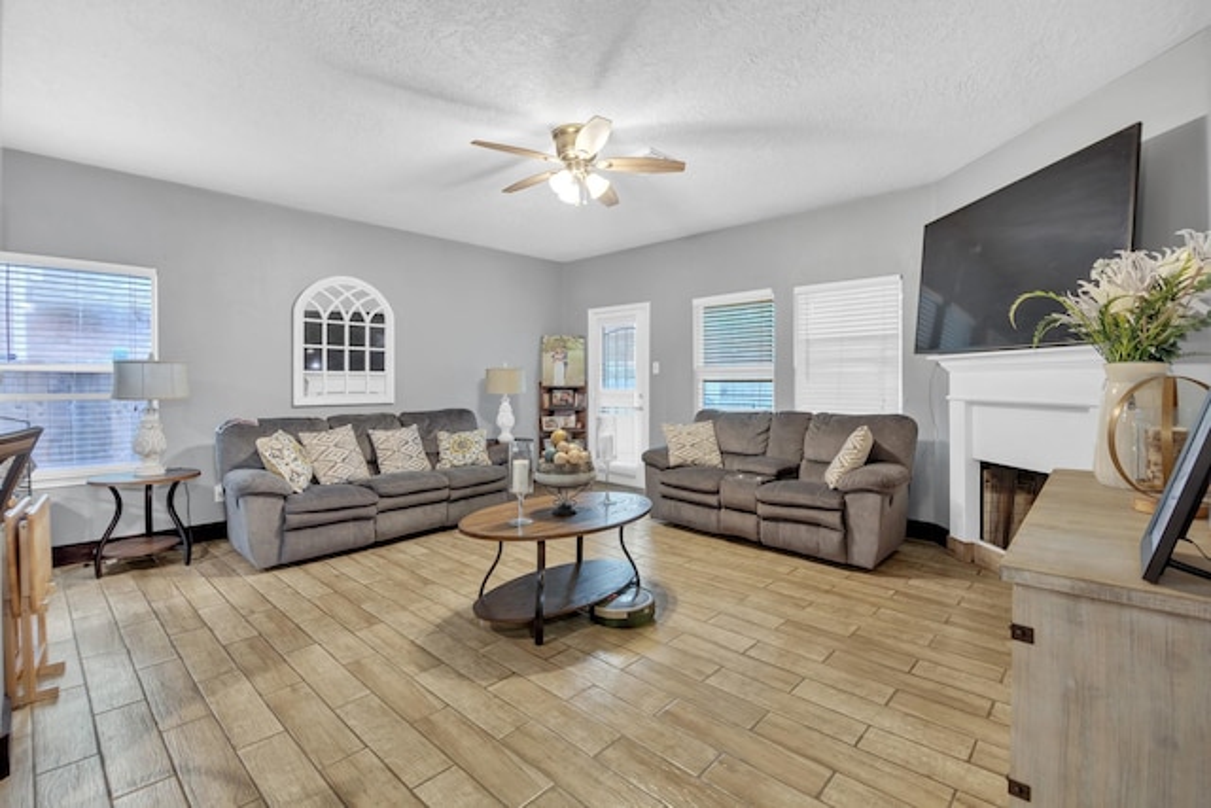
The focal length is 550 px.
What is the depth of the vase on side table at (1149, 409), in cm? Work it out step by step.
Edge pixels: (1137, 361), (1122, 488)
Real size ≈ 32.0 cm
Size in pixels = sqrt((1137 - 1122)^2 + (488 - 361)^2) = 128 px
Distance from the camera = focal length * real size / size in pixels = 550 * 32.0 / 128 = 137.5 cm
